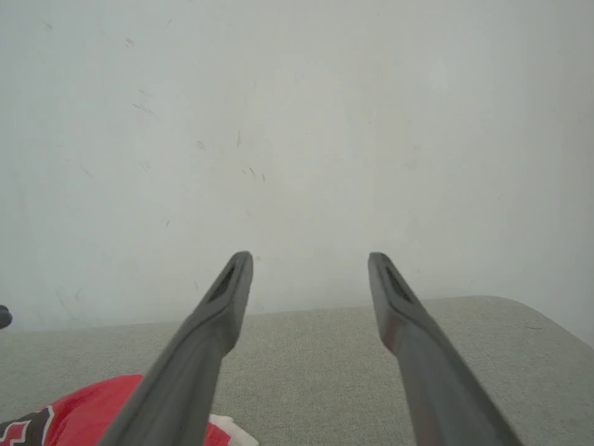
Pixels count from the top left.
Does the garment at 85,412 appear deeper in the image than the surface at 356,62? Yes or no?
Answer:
no
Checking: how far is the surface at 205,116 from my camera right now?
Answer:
around 50.7 centimetres
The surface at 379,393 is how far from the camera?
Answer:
around 29.9 centimetres
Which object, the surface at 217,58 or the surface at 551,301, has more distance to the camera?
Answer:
the surface at 551,301
